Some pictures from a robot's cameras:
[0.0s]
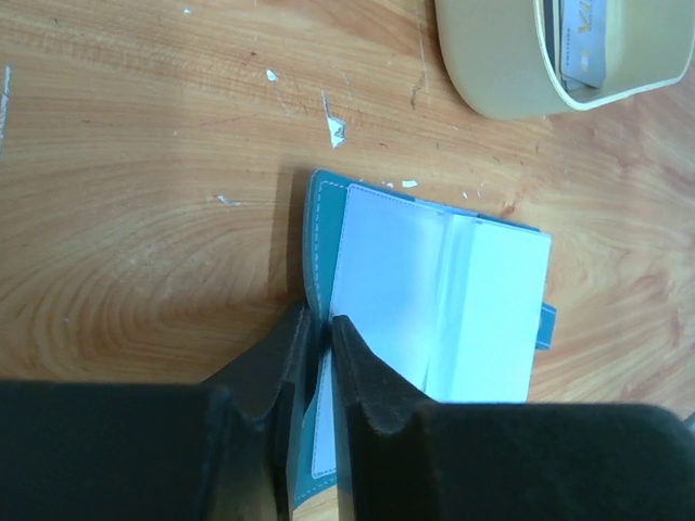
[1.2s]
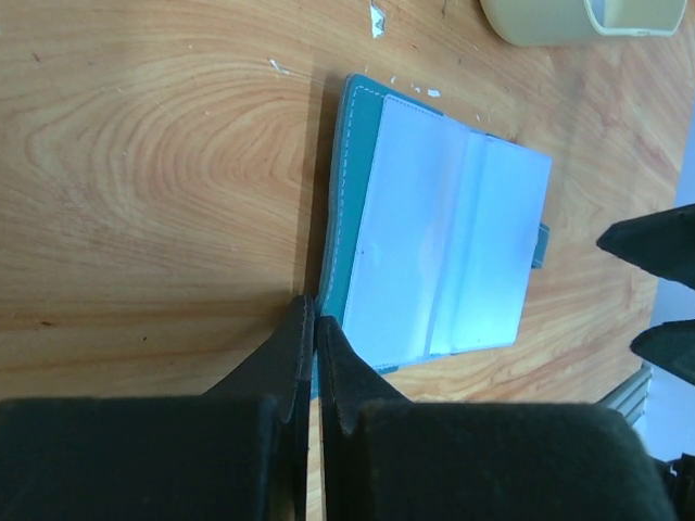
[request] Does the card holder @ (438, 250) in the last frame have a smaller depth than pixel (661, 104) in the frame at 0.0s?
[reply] yes
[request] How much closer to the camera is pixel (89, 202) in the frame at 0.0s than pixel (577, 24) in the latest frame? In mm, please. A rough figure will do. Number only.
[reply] 76
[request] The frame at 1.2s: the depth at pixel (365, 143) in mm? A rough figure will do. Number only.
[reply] 148
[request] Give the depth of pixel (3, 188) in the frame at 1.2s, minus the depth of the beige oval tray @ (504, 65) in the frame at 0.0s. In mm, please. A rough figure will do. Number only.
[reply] -82
